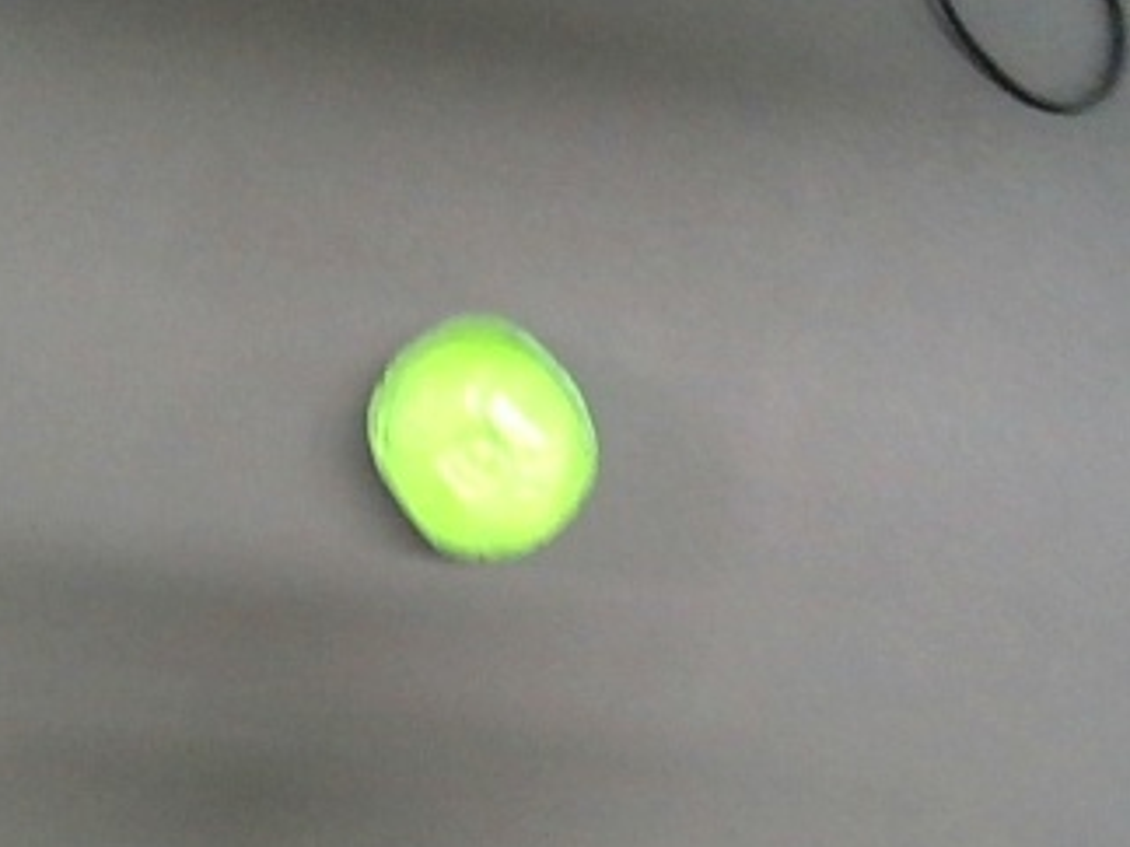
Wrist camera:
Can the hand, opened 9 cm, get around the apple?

yes

